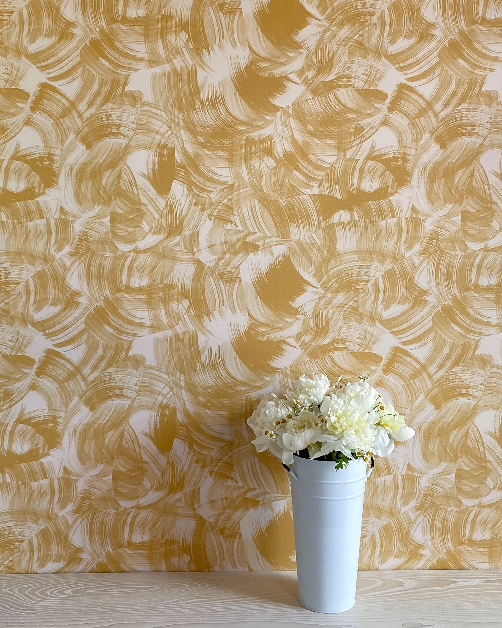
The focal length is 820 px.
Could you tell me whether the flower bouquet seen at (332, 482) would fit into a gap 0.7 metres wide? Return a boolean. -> true
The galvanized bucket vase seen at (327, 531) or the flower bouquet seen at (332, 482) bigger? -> When the galvanized bucket vase seen at (327, 531) is compared to the flower bouquet seen at (332, 482), the one with the greater longest dimension is the flower bouquet.
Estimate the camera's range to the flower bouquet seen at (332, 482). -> The flower bouquet seen at (332, 482) has a depth from the camera of 1.68 metres.
